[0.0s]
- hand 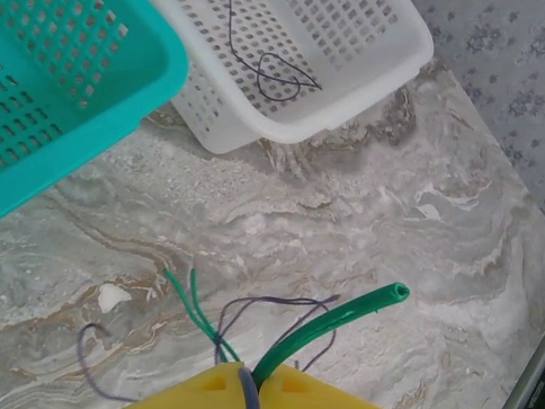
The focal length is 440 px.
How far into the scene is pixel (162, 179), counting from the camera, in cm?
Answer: 34.1 centimetres
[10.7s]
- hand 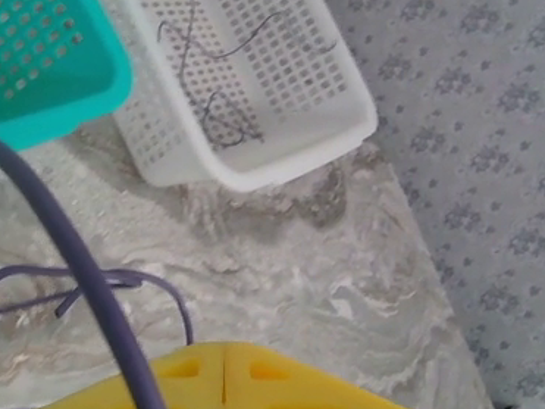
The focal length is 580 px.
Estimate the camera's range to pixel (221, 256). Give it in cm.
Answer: 49.3 centimetres
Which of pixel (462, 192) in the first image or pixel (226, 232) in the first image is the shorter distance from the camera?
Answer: pixel (226, 232) in the first image
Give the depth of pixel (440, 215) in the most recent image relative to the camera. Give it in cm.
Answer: 83.6 centimetres
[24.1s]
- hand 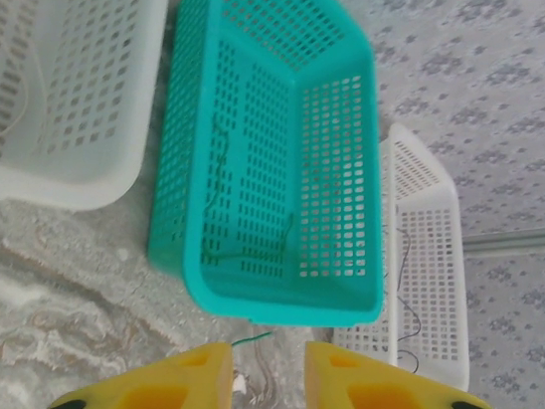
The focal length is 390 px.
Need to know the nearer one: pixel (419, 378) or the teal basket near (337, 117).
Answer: pixel (419, 378)
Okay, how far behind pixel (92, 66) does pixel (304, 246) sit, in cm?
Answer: 21.5 centimetres
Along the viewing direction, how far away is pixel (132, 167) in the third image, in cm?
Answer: 21.4 centimetres
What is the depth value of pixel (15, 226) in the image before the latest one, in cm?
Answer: 36.2 centimetres
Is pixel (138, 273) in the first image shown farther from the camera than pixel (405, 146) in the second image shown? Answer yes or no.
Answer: no
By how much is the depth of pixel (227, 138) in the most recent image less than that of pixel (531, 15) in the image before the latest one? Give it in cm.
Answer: 30.7 centimetres
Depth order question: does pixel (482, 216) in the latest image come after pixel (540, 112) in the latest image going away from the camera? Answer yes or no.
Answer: yes
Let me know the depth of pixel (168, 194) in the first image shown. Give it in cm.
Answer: 33.9 centimetres
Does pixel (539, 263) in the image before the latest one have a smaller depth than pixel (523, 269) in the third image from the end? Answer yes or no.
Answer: no
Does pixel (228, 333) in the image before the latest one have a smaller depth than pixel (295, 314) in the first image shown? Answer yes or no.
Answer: no
